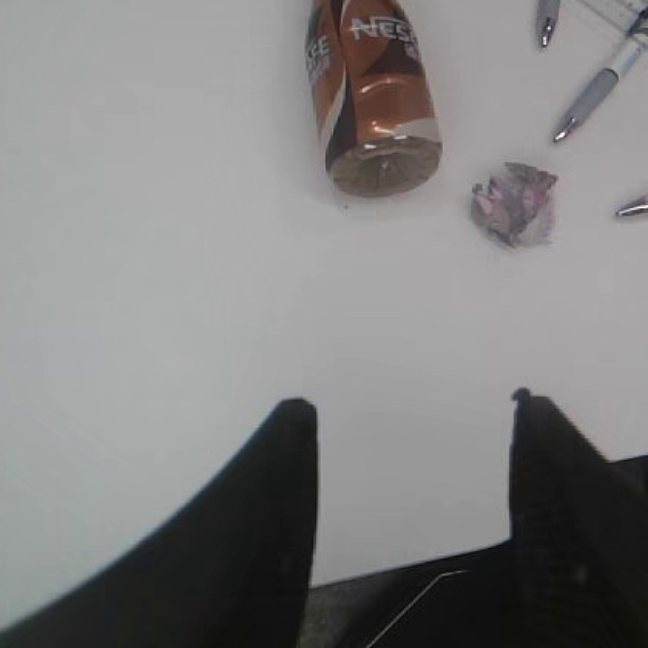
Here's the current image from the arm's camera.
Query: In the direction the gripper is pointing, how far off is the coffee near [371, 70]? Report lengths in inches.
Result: It's 10 in.
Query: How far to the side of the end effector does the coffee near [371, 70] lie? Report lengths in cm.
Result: 2 cm to the left to line up with the coffee near [371, 70].
